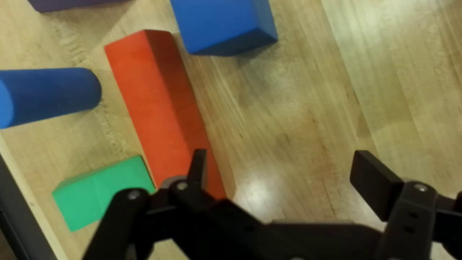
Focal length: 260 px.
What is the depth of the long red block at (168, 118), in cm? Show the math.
Real size: about 5.1 cm
Opposite edges: (136, 131), (198, 108)
Size in pixels = sqrt((198 - 136)^2 + (131 - 108)^2) = 66 px
Depth = focal length * real size / size in pixels = 260 * 5.1 / 66 = 20.1 cm
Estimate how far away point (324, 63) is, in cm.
18.3
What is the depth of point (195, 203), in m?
0.100
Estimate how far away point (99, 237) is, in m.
0.084
